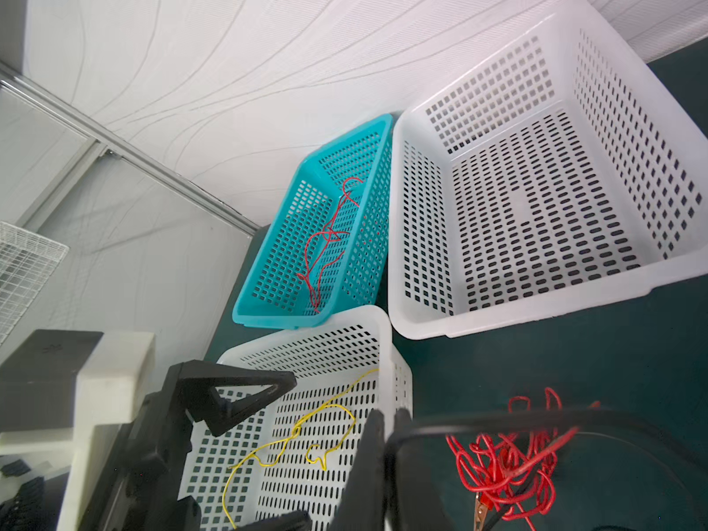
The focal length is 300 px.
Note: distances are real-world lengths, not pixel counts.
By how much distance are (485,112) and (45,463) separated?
0.51 meters

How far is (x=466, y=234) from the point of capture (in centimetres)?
39.3

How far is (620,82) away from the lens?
241mm

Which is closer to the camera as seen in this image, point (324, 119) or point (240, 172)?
point (324, 119)

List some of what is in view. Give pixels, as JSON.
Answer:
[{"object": "yellow cable", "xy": [299, 427]}, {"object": "black cable", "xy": [479, 425]}]

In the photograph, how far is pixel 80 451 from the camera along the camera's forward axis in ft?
0.49

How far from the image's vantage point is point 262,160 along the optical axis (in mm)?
698

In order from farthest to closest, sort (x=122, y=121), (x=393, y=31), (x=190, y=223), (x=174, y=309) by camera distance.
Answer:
(x=190, y=223) > (x=174, y=309) > (x=122, y=121) > (x=393, y=31)

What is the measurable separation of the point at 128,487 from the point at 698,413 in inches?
14.72

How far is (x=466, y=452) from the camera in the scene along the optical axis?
11.30 inches

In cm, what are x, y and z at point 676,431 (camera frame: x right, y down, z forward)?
(23.9, 11.6, 19.5)

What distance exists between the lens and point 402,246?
340 millimetres

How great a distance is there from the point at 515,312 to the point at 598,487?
0.15 m

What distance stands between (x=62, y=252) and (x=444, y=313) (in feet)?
2.12

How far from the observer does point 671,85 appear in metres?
0.29

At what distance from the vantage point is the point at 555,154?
0.35 metres

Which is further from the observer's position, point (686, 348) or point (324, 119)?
point (324, 119)

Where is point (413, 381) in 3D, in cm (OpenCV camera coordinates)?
(7.7, 13.4, 36.8)
